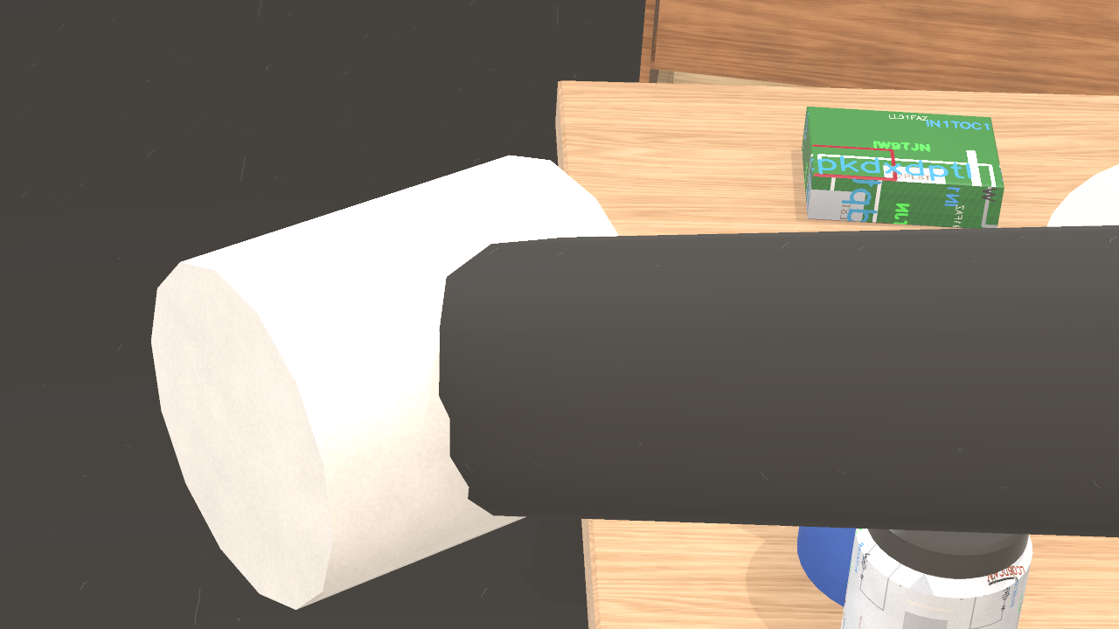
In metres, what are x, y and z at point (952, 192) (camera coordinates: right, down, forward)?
(0.194, -0.060, 1.367)

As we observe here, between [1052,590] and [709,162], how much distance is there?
347 mm

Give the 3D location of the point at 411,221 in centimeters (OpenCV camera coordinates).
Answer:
(-2.8, -1.8, 53.1)

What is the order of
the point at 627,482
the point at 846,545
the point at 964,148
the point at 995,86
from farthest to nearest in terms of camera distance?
the point at 995,86
the point at 964,148
the point at 846,545
the point at 627,482

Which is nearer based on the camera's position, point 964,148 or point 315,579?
point 315,579

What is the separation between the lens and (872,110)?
4.647ft

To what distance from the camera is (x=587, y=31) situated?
3.28m

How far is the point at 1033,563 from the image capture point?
46.21 inches

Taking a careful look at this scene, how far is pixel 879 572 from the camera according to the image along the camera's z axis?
1009 mm

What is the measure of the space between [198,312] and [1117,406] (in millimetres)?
178

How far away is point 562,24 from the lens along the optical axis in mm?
3290

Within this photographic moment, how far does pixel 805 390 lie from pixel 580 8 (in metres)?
2.87

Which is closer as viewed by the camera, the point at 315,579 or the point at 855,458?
the point at 855,458

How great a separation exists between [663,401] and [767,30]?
5.771 ft

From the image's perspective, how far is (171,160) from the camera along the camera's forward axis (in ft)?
9.86

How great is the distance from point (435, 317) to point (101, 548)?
2.01 metres

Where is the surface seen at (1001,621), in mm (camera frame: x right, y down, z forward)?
(162, 113, 1015)

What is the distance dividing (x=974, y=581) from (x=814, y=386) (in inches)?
21.33

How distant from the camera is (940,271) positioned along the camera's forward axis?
472 mm

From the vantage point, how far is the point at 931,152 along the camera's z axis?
4.549 ft

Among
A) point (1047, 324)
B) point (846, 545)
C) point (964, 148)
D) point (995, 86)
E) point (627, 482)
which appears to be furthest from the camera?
point (995, 86)

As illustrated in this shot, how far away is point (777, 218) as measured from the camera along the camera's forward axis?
137.8 centimetres

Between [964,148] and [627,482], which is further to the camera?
[964,148]
